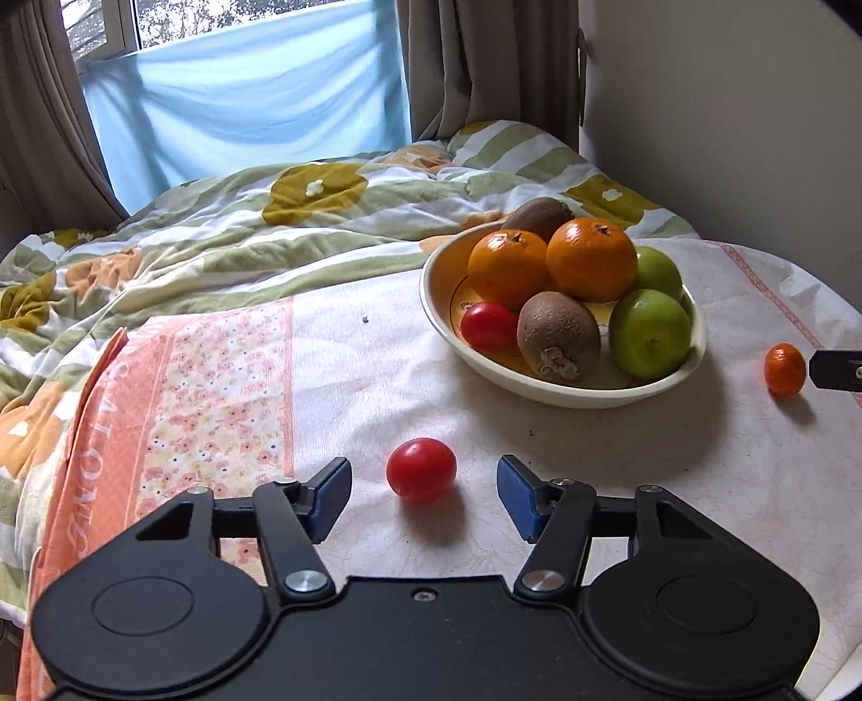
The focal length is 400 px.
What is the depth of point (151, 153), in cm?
107.2
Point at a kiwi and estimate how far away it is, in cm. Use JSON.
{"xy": [558, 332], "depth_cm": 20.6}
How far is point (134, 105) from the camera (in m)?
0.917
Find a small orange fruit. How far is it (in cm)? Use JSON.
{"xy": [591, 259], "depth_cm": 21.2}
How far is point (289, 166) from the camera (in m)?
0.926
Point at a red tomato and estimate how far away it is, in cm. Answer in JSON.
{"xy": [420, 468], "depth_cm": 18.2}
